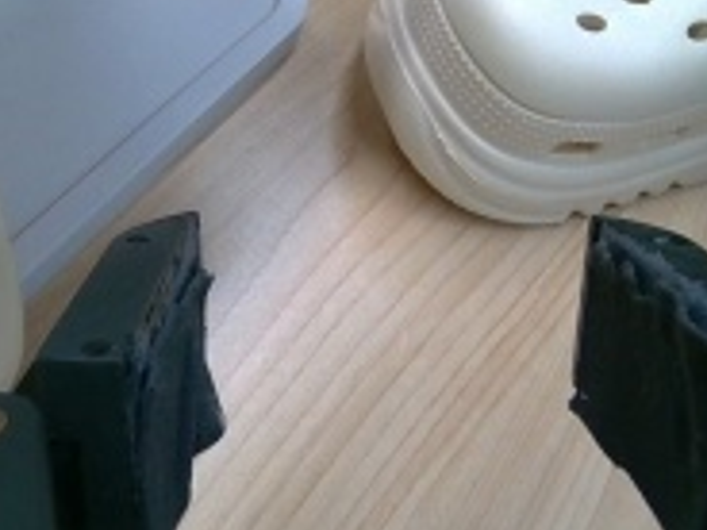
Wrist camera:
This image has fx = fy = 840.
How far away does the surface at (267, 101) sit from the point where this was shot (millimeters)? 266 millimeters.
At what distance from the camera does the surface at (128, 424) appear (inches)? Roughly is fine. 3 inches.
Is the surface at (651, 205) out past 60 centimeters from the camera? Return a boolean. False
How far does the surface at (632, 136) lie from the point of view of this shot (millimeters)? 251 millimeters.
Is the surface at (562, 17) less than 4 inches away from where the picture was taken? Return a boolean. False
